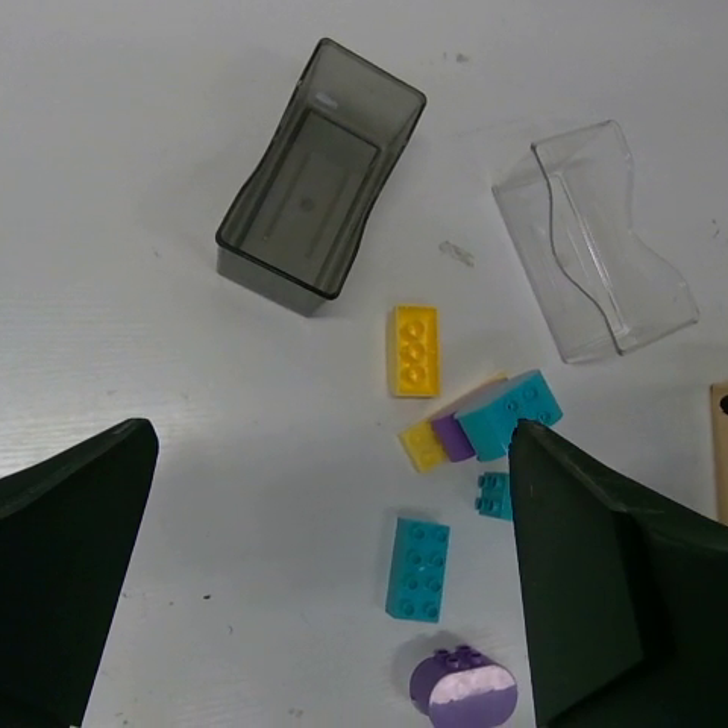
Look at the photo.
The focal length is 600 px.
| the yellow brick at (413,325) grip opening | 1.4 in. |
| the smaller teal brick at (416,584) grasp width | 1.3 in. |
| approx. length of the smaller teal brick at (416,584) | 2.4 in. |
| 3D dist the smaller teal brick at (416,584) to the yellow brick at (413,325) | 6.8 in. |
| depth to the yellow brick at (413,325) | 16.4 in. |
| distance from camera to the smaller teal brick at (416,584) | 15.2 in. |
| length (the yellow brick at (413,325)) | 2.5 in. |
